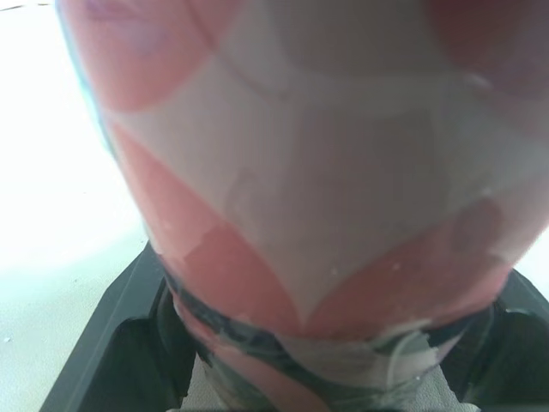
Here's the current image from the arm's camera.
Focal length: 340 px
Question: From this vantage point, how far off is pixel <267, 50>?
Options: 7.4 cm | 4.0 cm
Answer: 4.0 cm

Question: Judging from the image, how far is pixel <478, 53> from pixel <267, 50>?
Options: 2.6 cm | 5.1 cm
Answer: 2.6 cm

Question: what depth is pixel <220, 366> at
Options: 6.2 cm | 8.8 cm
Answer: 6.2 cm

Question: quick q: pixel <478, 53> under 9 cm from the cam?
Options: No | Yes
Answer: Yes

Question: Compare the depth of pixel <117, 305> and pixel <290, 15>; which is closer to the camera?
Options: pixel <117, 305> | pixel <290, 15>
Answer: pixel <290, 15>

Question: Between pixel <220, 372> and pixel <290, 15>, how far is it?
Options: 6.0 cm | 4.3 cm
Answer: 6.0 cm

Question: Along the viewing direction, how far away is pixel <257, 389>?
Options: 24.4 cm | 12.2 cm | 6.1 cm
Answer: 6.1 cm

